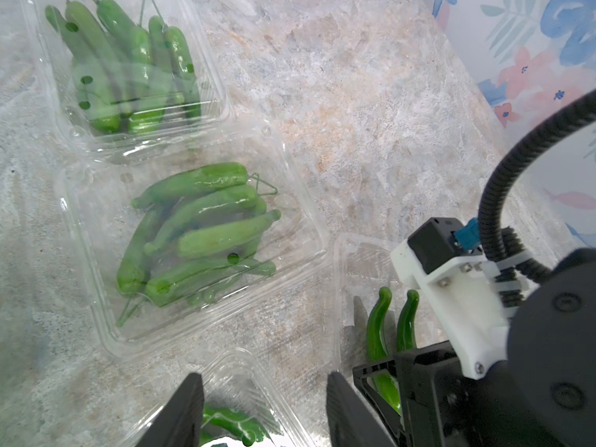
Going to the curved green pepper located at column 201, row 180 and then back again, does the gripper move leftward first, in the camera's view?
Yes.
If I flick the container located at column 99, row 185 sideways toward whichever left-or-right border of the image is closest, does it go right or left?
Left.
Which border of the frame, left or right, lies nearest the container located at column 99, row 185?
Left.
